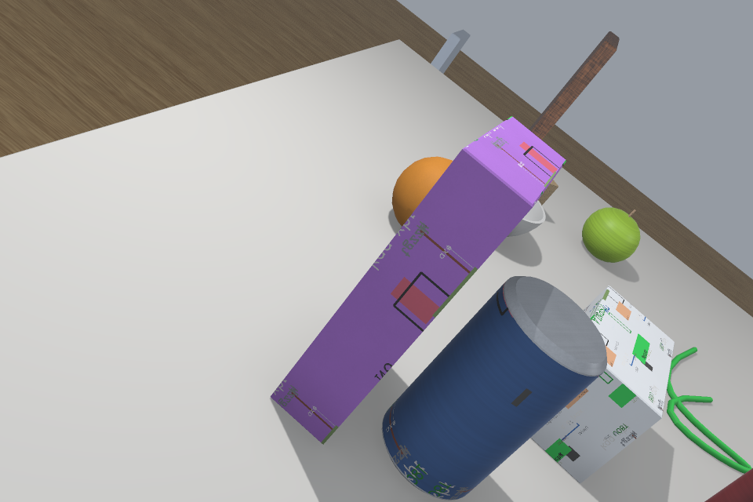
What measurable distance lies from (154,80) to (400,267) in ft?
6.896

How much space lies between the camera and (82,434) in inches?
11.96

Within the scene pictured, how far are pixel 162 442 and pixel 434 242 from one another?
15.4 centimetres

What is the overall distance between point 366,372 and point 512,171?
122mm

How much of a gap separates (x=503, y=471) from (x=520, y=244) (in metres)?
0.335

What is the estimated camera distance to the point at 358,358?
1.151 ft

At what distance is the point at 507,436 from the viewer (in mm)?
363

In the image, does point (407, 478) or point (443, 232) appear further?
point (407, 478)

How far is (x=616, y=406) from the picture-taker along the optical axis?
0.458 metres

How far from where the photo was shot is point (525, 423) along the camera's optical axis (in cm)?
35.8

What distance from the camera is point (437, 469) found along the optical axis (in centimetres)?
37.9

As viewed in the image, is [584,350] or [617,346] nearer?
[584,350]

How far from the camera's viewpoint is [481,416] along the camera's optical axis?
0.358 meters

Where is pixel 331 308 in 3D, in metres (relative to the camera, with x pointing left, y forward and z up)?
(0.030, 0.471, -0.038)

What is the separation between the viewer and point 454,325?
1.789 feet

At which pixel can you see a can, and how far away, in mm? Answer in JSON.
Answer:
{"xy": [492, 387], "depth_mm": 351}

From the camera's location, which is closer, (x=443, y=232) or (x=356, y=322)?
(x=443, y=232)

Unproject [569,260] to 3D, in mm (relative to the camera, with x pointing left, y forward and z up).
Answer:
(-214, 786, -11)
